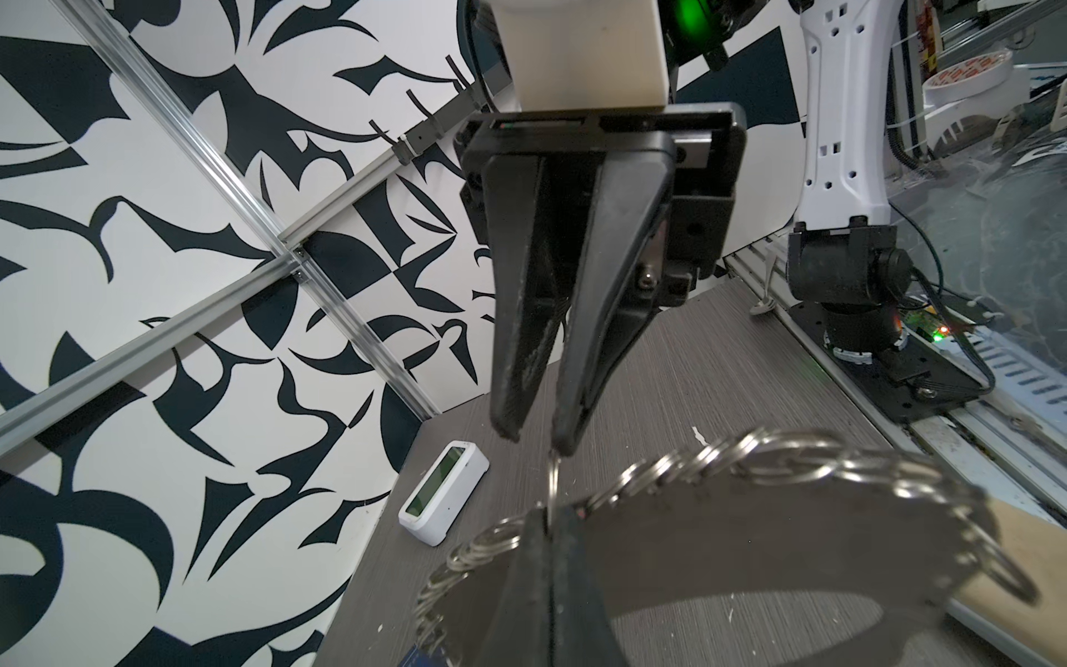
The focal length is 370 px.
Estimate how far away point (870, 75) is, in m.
0.314
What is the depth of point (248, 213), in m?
0.688
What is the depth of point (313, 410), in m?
0.667
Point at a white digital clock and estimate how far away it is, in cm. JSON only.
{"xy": [431, 508], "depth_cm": 52.0}
